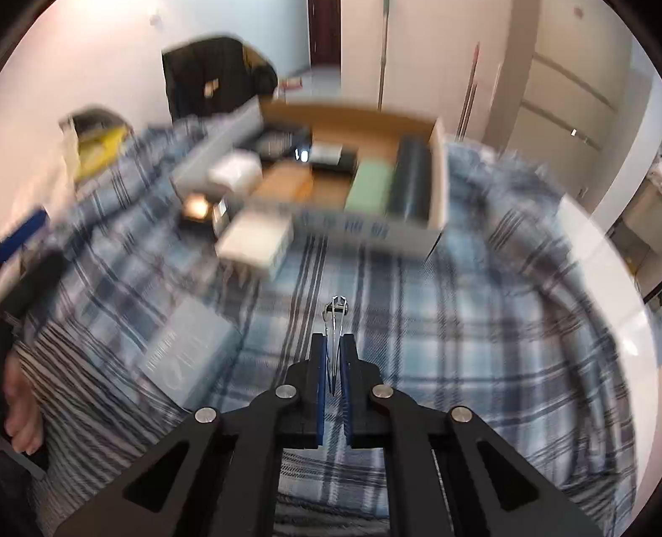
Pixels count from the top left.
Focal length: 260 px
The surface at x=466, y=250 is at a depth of 201 mm.
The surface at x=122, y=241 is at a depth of 189 mm.
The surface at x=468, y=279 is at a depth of 183 mm.
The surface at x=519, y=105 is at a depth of 712 mm.
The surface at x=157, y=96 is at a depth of 1227 mm.
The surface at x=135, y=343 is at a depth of 146 mm.
